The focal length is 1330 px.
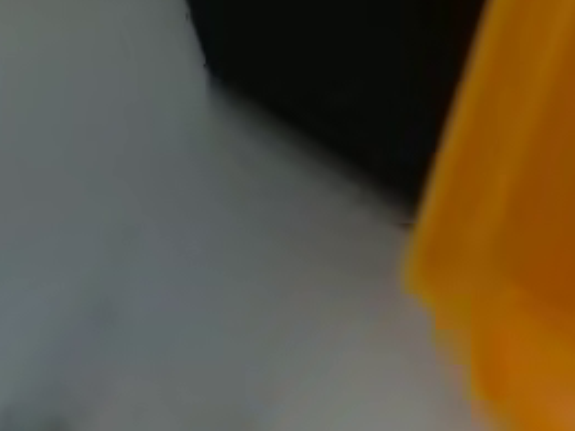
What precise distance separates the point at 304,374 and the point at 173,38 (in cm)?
10.4

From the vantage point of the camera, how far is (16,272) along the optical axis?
0.338 metres

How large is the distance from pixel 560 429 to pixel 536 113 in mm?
63

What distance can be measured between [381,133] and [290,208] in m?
0.054

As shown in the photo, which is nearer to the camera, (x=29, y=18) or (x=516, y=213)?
(x=516, y=213)

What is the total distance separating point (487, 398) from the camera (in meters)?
0.263

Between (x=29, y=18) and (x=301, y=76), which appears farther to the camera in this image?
(x=29, y=18)

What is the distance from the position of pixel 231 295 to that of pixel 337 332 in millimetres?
28

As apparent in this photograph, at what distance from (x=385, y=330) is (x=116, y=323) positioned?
6.7 cm

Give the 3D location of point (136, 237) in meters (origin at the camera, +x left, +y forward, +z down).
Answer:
(0.038, 0.338, 0.006)

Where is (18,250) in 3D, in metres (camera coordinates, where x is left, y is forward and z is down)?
(0.069, 0.341, 0.009)

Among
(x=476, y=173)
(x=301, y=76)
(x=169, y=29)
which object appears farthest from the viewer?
(x=169, y=29)

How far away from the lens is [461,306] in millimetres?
244

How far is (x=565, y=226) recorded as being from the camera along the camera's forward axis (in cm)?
26.2

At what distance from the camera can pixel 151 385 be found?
1.047 ft

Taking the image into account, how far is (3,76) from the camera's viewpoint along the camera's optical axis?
0.366 meters

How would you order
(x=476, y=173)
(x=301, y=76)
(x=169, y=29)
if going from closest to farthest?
1. (x=476, y=173)
2. (x=301, y=76)
3. (x=169, y=29)

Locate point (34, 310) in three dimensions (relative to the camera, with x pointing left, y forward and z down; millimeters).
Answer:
(63, 332, 24)

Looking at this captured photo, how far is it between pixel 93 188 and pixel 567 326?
0.126 meters

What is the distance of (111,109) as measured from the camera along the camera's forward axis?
356mm

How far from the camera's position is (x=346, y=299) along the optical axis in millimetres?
322

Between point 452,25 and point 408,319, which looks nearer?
point 452,25

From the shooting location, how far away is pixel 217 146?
346 mm
